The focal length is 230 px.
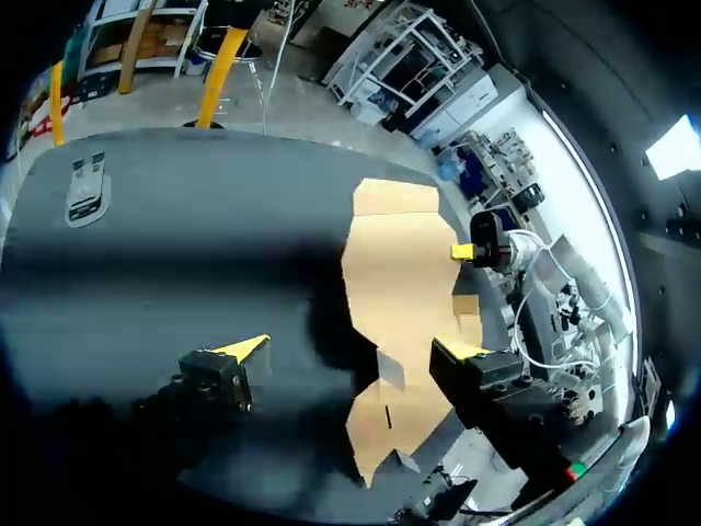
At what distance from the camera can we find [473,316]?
355 mm

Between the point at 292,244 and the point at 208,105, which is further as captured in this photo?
the point at 208,105

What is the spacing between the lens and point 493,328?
588 millimetres

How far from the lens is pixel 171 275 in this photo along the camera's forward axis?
0.192 m

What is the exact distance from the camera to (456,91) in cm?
282.7

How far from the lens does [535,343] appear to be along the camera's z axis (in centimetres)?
100.5

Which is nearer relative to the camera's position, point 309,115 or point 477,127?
point 309,115

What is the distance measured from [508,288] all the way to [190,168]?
109.61 inches

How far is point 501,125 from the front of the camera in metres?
3.594

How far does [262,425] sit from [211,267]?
181 mm

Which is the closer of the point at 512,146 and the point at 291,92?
the point at 291,92

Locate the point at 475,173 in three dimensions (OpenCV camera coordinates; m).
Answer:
(2.383, -1.607, 3.812)

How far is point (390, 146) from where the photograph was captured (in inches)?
110.48

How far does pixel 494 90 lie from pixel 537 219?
2.584 metres

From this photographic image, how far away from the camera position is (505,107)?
10.462 feet

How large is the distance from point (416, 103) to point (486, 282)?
332.0 centimetres

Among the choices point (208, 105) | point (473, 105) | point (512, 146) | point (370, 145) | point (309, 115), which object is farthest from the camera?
point (512, 146)

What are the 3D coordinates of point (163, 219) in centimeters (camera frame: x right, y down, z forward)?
(-22.6, -4.5, 20.7)

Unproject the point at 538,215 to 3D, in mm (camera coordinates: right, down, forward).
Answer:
(3579, -800, 3347)

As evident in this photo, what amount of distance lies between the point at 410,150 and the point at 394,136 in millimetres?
323

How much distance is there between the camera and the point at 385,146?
8.809ft

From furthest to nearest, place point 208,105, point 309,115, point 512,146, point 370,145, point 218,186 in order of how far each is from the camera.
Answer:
point 512,146
point 370,145
point 309,115
point 208,105
point 218,186

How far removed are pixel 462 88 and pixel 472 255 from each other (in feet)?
13.134
